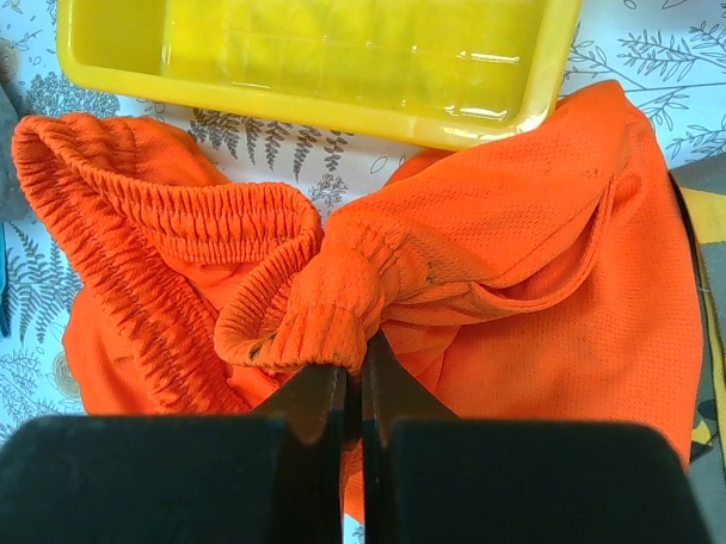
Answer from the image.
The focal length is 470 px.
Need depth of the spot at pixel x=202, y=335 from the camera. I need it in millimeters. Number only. 227
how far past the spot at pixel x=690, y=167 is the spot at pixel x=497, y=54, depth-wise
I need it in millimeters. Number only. 36
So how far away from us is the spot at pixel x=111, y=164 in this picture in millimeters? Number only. 212
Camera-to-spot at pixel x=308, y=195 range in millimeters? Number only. 275
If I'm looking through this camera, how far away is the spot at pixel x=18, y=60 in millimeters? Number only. 333
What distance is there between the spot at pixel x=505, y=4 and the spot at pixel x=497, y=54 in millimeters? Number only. 23
